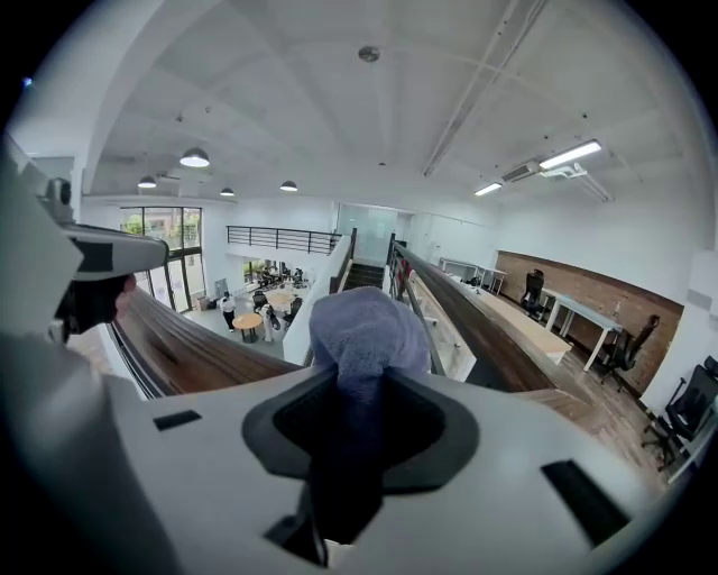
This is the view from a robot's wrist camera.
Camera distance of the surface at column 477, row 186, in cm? 469.7
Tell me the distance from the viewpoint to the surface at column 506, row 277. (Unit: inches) 178.1
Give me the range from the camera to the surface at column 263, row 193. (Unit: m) 6.083
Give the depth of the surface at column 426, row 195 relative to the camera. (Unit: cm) 538.6
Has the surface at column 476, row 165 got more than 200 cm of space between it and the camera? Yes
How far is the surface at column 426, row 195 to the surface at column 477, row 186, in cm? 182.3
